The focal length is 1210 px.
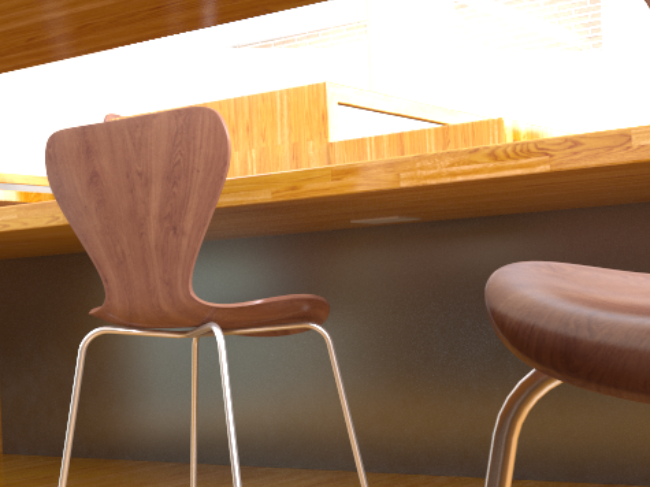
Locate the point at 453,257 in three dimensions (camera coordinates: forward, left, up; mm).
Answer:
(2628, -277, -32)

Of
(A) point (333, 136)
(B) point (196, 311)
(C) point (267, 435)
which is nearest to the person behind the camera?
(B) point (196, 311)

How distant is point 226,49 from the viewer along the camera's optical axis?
345 inches

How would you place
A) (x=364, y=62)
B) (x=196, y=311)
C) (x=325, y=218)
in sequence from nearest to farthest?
1. (x=196, y=311)
2. (x=325, y=218)
3. (x=364, y=62)

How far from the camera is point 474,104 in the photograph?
7.65 metres

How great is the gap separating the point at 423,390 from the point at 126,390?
0.89m

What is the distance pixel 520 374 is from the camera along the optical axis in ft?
8.32

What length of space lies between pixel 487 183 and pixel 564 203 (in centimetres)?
51

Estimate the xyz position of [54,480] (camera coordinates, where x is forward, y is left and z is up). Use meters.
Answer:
(2.81, 0.64, -0.56)

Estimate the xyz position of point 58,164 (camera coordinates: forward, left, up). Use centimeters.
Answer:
(200, 44, 13)

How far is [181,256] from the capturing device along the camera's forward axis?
188 centimetres

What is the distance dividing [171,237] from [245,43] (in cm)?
724

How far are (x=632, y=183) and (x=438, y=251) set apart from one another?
0.72 metres

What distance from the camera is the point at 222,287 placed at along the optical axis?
2985 mm

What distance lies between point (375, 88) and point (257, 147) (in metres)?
2.72

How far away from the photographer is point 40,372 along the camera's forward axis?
3343 mm

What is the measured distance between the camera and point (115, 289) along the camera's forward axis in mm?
1964

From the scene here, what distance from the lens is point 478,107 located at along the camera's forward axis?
25.0 ft

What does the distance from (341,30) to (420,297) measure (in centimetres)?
604

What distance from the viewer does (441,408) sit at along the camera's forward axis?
2638 millimetres

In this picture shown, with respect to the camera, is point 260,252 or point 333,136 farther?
point 333,136

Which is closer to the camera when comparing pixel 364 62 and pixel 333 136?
pixel 333 136

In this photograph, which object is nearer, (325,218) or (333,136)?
(325,218)
